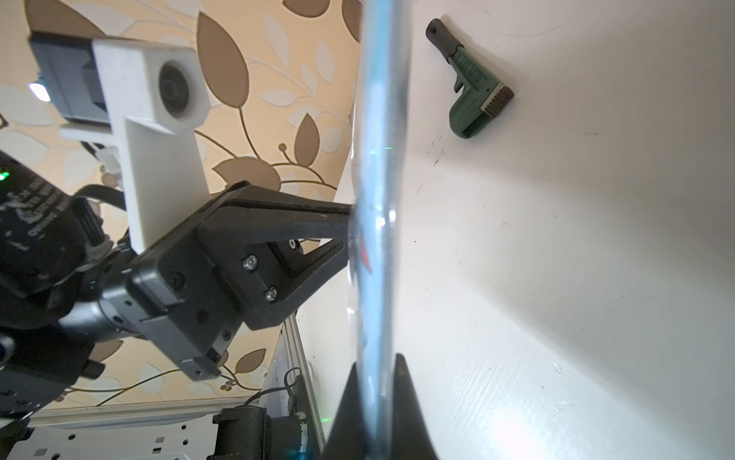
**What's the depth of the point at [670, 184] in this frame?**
Looks like 14.4 centimetres.

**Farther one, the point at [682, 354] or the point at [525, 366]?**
the point at [525, 366]

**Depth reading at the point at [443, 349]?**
I'd estimate 25.6 centimetres.

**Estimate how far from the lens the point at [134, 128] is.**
I'd estimate 13.2 centimetres.

